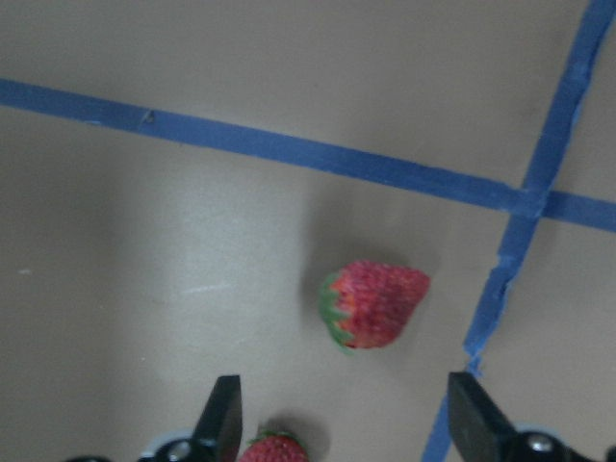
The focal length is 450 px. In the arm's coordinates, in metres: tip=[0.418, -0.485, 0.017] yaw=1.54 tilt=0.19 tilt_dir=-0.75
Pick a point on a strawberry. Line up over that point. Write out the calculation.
Strawberry: at (371, 298)
Where the gripper would land: (346, 361)
Gap right in the image ≈ 0.010 m
Gap up in the image ≈ 0.036 m
Image right, in the arm's axes = (cos(yaw), sin(yaw)) = (cos(1.54), sin(1.54)) = (0.031, 1.000)
Image up, in the arm's axes = (-sin(yaw), cos(yaw)) = (-1.000, 0.031)
Move = gap right × image right + gap up × image up = 0.010 × (0.031, 1.000) + 0.036 × (-1.000, 0.031) = (-0.036, 0.011) m
New position = tip + move = (0.418, -0.485) + (-0.036, 0.011) = (0.382, -0.474) m
Length of the move = √((-0.036)² + 0.011²) = 0.038 m
Lined up before the move (within 0.02 m)? 0.038 ≥ 0.02, so no
